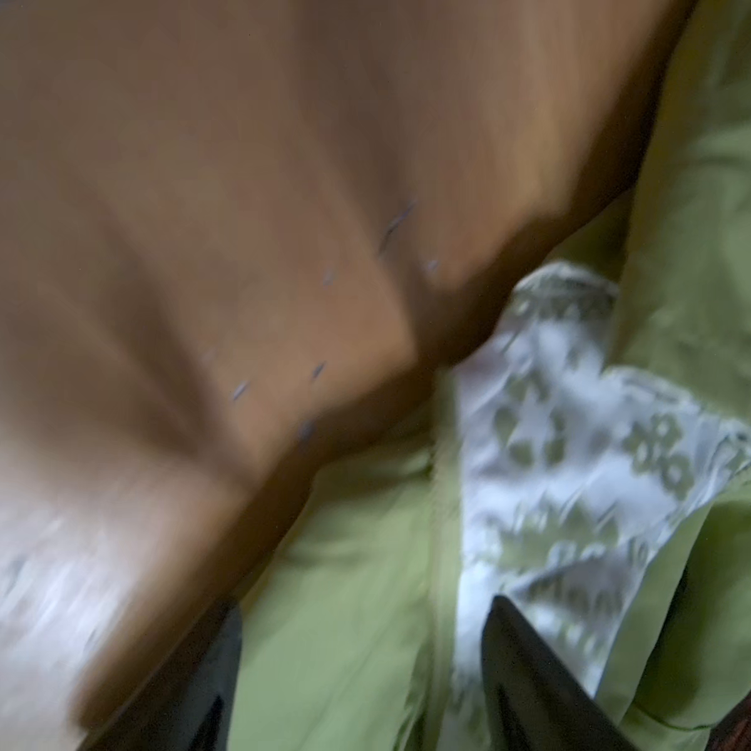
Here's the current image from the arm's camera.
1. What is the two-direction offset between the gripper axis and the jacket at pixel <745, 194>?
Move 11.8 centimetres to the right and 7.9 centimetres up.
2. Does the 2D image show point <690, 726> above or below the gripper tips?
In the 2D image, point <690, 726> is below the gripper tips.
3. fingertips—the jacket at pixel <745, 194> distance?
The jacket at pixel <745, 194> is 16.0 centimetres away.
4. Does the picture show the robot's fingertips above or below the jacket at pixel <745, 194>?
In the picture, the robot's fingertips are below the jacket at pixel <745, 194>.
